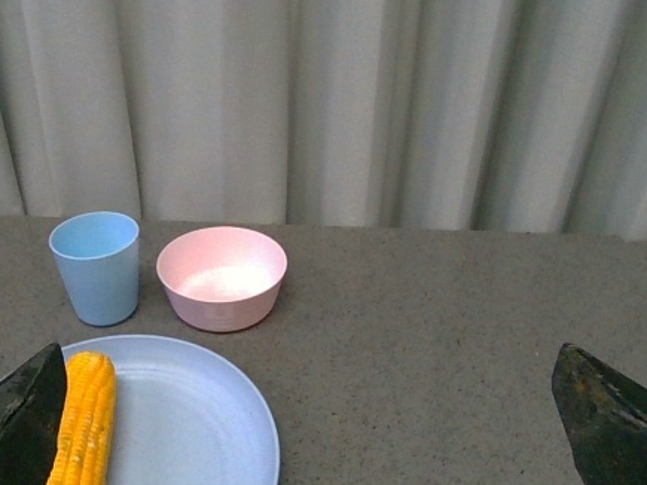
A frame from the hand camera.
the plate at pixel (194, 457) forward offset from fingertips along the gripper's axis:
20 centimeters
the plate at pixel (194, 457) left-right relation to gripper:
left
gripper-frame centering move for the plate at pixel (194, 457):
left by 5 centimeters and down by 27 centimeters
